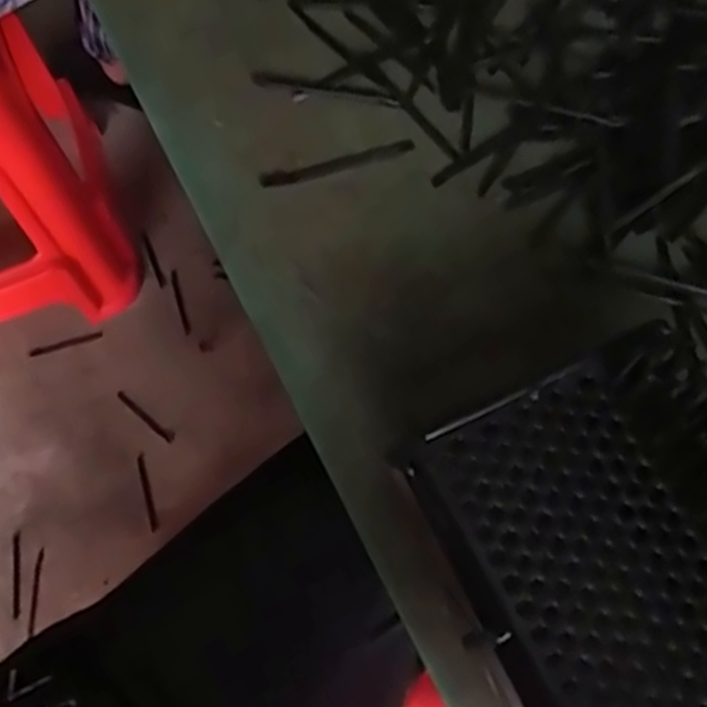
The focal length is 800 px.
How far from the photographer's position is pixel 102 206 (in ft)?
3.54

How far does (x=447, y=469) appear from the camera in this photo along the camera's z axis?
1.477 ft

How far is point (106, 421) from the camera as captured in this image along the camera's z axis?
3.488 feet

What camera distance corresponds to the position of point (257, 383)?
43.45 inches

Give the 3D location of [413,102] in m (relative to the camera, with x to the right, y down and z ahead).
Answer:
(0.041, -0.173, 0.558)

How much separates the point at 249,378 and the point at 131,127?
1.329 feet

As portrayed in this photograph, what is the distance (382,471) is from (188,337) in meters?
0.72

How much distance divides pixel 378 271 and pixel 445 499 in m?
0.15

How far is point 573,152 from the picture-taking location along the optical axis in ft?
1.76

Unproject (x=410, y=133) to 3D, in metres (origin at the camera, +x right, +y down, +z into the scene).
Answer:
(0.039, -0.150, 0.549)

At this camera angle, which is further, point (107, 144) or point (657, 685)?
point (107, 144)

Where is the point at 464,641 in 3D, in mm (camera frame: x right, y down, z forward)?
(57, 148, 412)

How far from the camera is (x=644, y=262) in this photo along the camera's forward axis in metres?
0.51

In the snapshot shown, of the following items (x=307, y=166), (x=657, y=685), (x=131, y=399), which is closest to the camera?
(x=657, y=685)

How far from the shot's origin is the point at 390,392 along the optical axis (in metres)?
0.47

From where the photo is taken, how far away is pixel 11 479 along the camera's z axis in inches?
40.85

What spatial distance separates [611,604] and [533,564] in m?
0.04

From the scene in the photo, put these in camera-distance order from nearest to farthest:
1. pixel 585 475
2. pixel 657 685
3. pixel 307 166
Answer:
1. pixel 657 685
2. pixel 585 475
3. pixel 307 166

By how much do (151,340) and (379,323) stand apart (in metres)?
0.69

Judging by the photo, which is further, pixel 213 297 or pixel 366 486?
pixel 213 297

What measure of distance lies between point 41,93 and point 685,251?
1031mm

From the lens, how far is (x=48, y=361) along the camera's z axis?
1.10 metres

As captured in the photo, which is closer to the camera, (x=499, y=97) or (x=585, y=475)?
(x=585, y=475)
